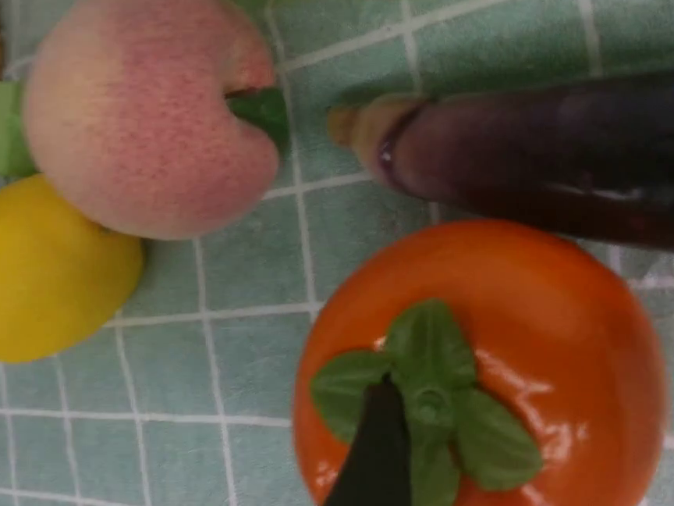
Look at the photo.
**Question:** Which has the lower depth value, the spot at column 384, row 270 or the spot at column 30, row 219?
**Answer:** The spot at column 384, row 270

**Question:** Which sits further from the lens, the spot at column 560, row 324 or the spot at column 47, row 219?
**Answer:** The spot at column 47, row 219

**Question:** Q: distance between the spot at column 47, row 219 and the spot at column 384, row 270?
**Answer:** 13.0 centimetres

